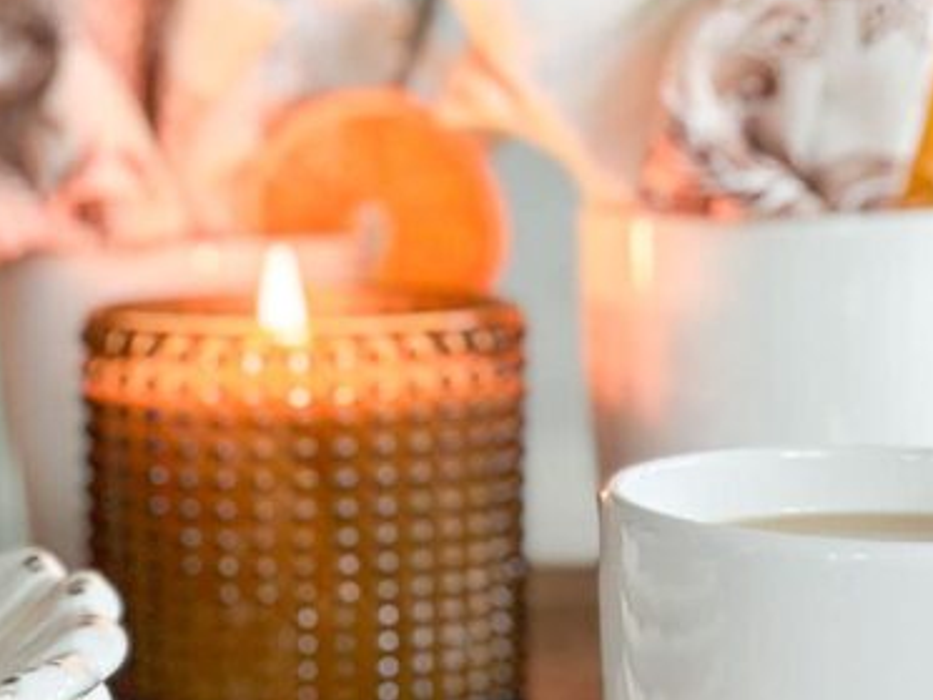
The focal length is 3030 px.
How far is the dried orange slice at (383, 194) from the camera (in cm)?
100.4
